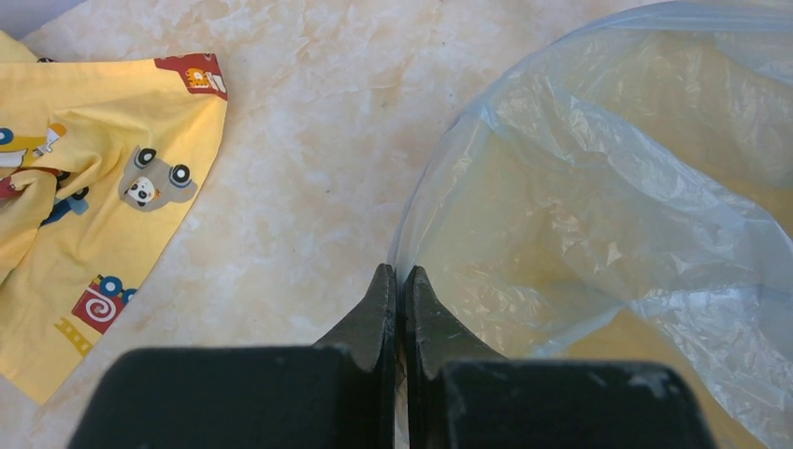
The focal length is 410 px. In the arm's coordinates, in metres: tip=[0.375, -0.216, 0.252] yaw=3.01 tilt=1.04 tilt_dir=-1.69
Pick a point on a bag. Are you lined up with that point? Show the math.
Bag: at (596, 228)
Where the gripper would land if it went straight down: (406, 287)
Offset right in the picture: about 0.089 m
Offset up in the picture: about 0.025 m
Picture right, in the arm's axes = (cos(yaw), sin(yaw)) = (cos(3.01), sin(3.01)) = (-0.991, 0.131)
Picture up, in the arm's axes = (-sin(yaw), cos(yaw)) = (-0.131, -0.991)
Move = offset right * picture right + offset up * picture up = 0.089 * (-0.991, 0.131) + 0.025 * (-0.131, -0.991) = (-0.091, -0.013) m
New position = tip + move = (0.375, -0.216) + (-0.091, -0.013) = (0.284, -0.229) m
Distance to move = sqrt((-0.091)^2 + (-0.013)^2) = 0.092 m
Lined up (within 0.02 m)? 0.092 >= 0.02, so no
